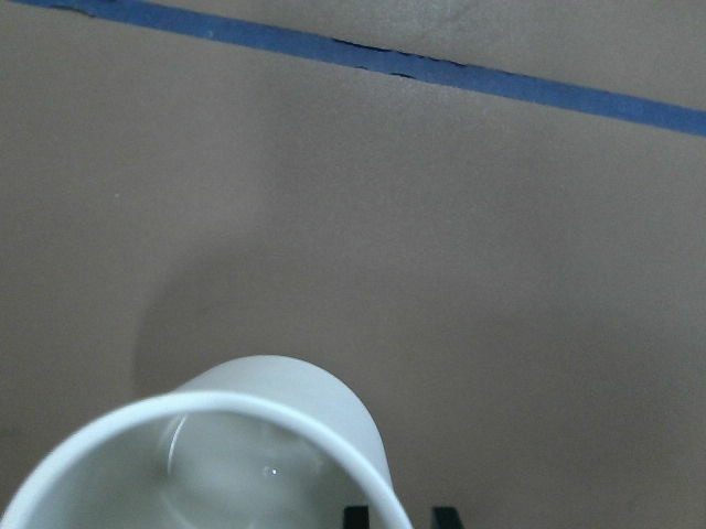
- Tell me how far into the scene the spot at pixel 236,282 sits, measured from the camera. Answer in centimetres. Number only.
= 19.7
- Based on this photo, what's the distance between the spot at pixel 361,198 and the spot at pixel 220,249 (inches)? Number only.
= 2.3
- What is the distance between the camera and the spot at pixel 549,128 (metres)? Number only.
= 0.200
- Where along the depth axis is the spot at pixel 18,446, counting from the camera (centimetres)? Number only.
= 19.4
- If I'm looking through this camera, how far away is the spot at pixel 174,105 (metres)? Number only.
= 0.199
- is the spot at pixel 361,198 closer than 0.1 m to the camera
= no
